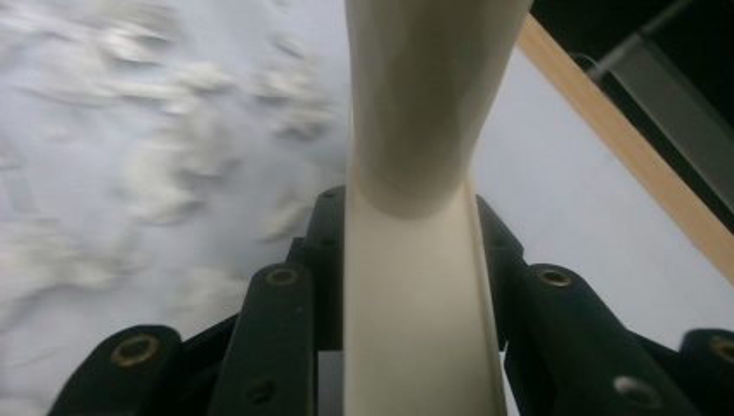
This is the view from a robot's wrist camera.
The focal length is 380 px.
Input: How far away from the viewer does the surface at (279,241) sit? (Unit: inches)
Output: Looks like 5.6 in.
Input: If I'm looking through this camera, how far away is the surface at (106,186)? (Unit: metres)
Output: I'd estimate 0.127 m.
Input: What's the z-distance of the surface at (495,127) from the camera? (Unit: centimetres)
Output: It's 22.3 cm away.
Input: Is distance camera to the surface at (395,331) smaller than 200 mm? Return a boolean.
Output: True
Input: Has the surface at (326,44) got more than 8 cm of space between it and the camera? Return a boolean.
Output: True
